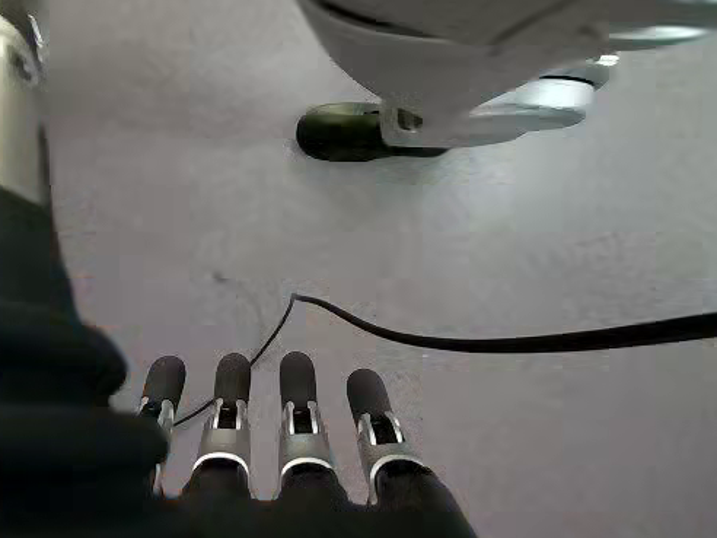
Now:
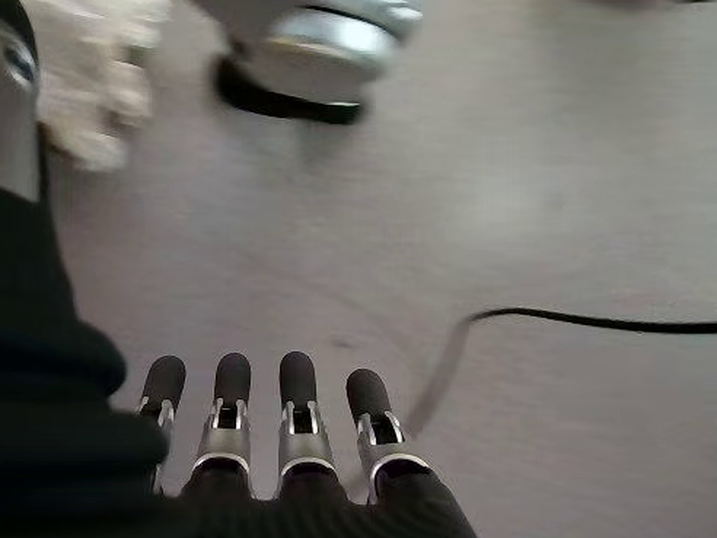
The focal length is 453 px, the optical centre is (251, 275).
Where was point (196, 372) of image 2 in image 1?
hidden
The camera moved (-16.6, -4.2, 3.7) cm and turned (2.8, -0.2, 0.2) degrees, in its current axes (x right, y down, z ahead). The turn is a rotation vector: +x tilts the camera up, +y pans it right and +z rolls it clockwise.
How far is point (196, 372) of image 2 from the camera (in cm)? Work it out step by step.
Same point in image 1: hidden, so can't triangulate
Estimated depth ≈ 53.7 cm
